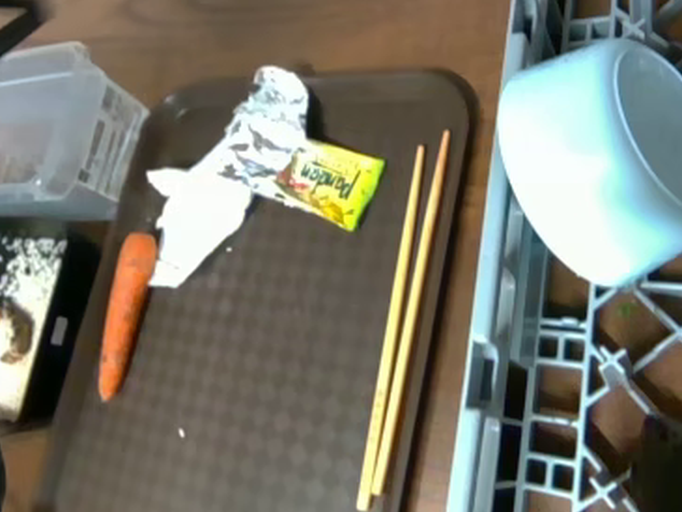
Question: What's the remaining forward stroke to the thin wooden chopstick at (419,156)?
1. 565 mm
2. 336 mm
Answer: 2. 336 mm

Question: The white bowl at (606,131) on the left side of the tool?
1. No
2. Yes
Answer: 1. No

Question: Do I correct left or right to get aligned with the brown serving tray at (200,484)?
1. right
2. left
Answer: 2. left

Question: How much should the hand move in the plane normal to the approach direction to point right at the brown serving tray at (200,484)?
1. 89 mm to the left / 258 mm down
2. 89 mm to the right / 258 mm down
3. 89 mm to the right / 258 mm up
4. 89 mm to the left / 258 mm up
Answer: 1. 89 mm to the left / 258 mm down

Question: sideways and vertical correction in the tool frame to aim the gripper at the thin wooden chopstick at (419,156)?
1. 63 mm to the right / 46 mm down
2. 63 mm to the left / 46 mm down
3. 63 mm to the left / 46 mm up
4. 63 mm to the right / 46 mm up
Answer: 1. 63 mm to the right / 46 mm down

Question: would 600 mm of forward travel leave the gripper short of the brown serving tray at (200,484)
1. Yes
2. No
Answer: 2. No

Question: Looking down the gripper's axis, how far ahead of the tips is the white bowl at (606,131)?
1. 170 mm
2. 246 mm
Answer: 1. 170 mm

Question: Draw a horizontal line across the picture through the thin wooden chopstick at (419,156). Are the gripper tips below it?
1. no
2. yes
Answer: 2. yes

